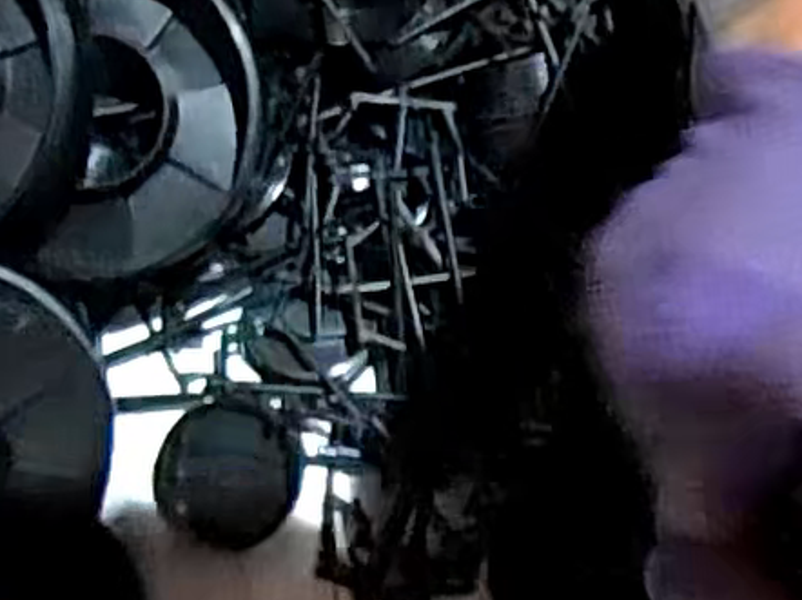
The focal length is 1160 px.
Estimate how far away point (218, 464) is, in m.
0.548
